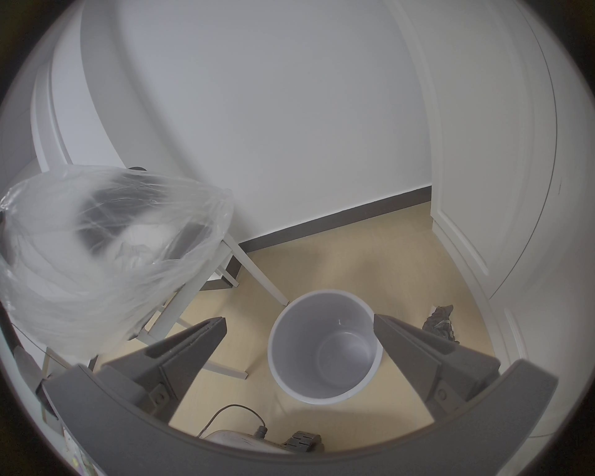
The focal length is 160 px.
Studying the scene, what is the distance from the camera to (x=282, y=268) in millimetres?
820

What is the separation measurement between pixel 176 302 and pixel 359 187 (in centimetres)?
80.6

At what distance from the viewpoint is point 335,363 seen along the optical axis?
1.310 ft

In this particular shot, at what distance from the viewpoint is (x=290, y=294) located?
0.68 metres

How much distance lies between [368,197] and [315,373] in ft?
2.46

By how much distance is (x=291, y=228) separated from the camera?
905 millimetres

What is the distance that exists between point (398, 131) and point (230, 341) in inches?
45.39

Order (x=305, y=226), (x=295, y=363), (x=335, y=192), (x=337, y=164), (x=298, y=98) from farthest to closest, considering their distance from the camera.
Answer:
(x=305, y=226)
(x=335, y=192)
(x=337, y=164)
(x=298, y=98)
(x=295, y=363)

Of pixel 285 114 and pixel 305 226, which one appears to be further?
pixel 305 226

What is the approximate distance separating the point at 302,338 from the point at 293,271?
394 millimetres

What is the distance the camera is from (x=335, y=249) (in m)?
0.76

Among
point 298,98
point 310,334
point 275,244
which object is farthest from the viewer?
point 275,244

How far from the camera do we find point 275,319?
2.008 feet

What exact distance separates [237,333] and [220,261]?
1.374ft

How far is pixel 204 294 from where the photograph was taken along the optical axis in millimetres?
930

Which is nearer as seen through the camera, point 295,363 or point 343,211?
point 295,363

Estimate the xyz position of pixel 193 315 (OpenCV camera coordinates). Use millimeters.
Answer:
(-651, 477, 830)

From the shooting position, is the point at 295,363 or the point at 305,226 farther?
the point at 305,226

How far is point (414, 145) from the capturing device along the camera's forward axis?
54.1 centimetres

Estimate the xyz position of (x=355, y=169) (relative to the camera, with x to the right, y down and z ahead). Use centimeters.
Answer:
(25.8, -30.7, 65.7)

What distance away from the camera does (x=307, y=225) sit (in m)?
0.88

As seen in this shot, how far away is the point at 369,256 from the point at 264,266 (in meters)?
0.56

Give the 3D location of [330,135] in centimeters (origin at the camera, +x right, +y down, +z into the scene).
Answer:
(13.4, -41.7, 57.6)
